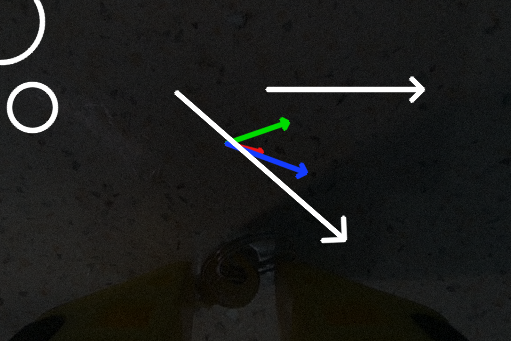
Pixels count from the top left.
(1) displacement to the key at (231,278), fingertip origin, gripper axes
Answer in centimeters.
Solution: 0.1 cm to the left, then 0.0 cm up, then 0.0 cm forward
